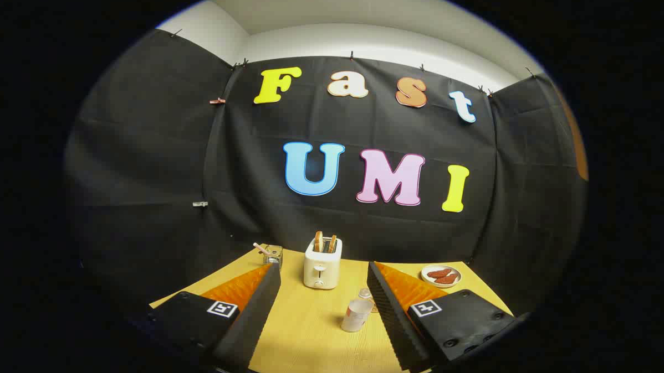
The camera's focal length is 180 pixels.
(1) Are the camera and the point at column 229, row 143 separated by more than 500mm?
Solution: Yes.
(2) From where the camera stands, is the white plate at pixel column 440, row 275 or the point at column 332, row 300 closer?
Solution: The point at column 332, row 300.
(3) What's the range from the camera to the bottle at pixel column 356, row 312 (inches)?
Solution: 11.7in.
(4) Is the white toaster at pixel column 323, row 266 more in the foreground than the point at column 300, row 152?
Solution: Yes.
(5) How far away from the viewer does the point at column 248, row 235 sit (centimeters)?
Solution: 89.2cm.
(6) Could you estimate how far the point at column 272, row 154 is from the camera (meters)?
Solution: 0.914m.
